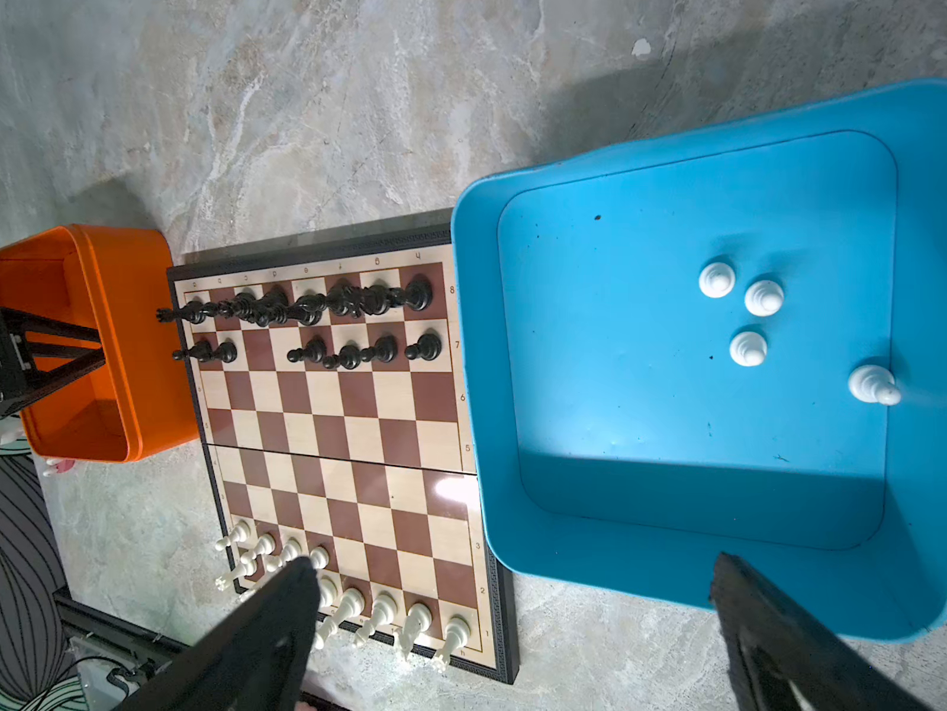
Quick question: if the gripper goes left, does it move away from the black pawn at (428,349)? True or false?
false

From the camera's viewpoint, is the gripper to the left of the board at (337,452)? True or false?
false

To bring the black pawn at (428,349) to the blue tray at (657,455), is the motion to the right or to the left in the image?
right

Would going 9.2 cm forward leave the gripper's fingertips short of the board at (337,452)? True or false?
true

